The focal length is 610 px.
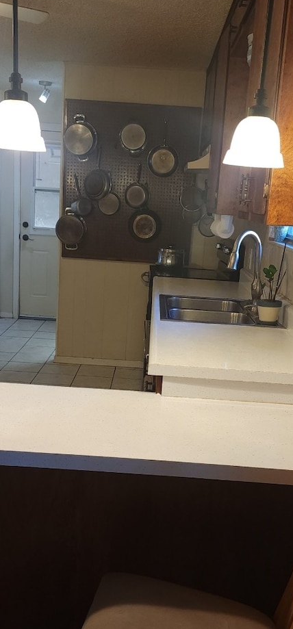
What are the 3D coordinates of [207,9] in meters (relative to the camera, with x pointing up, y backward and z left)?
(1.59, -3.26, -0.32)

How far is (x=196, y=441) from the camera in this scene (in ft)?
4.65

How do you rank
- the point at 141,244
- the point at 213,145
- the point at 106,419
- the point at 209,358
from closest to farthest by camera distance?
the point at 106,419
the point at 209,358
the point at 213,145
the point at 141,244

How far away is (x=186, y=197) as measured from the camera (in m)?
4.94

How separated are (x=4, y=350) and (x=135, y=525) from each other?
398 centimetres

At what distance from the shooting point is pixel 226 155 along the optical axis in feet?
5.43

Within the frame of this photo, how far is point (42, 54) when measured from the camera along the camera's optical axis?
452 cm

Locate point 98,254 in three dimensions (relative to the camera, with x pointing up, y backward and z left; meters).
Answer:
(0.49, -5.05, 0.40)

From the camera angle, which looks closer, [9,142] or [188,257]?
[9,142]

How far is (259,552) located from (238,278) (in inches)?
107

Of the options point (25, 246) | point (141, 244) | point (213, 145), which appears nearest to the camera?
point (213, 145)

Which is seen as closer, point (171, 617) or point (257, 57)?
point (171, 617)

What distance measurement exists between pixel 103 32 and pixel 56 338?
7.84 feet

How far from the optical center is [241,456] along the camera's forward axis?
4.43 feet

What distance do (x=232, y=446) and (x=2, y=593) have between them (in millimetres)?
864

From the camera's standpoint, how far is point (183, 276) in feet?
14.3

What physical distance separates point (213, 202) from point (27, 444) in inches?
80.4

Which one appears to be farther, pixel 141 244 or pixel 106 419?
pixel 141 244

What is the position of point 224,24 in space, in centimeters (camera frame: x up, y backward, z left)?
(161, -347, -43)

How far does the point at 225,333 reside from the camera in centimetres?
238

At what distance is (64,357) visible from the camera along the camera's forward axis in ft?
16.9

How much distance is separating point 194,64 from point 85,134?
3.18 ft

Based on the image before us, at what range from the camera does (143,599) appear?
129cm
